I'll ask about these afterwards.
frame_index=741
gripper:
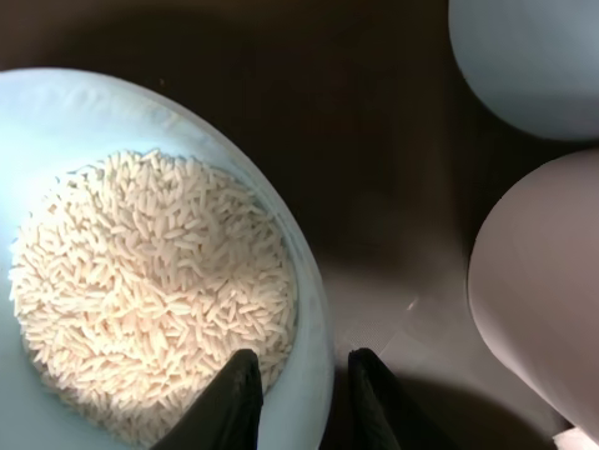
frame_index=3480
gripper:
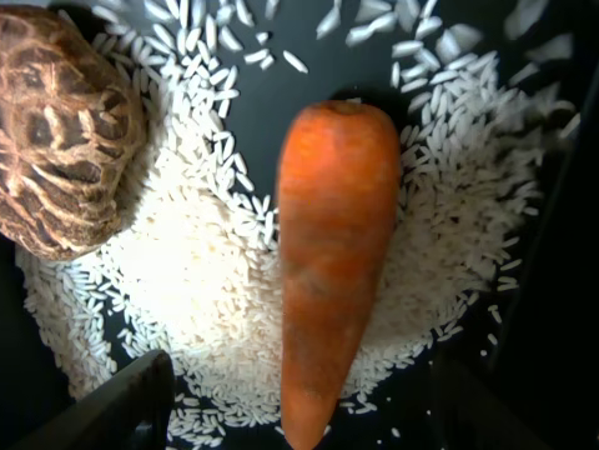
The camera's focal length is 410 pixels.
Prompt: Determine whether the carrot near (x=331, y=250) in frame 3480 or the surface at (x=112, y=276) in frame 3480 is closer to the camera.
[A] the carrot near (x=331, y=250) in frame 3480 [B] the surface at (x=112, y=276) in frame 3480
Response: [A]

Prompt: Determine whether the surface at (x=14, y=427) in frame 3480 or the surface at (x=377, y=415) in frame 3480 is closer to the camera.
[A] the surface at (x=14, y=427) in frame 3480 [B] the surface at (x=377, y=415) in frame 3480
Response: [A]

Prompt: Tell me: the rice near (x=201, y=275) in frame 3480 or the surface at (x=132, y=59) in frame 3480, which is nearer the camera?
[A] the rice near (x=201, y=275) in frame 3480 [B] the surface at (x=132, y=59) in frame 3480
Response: [B]

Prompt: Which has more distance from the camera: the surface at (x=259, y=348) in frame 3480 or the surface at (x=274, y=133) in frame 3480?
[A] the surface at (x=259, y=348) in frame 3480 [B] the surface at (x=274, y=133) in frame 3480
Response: [A]

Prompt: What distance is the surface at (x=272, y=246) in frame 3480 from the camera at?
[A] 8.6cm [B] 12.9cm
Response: [B]

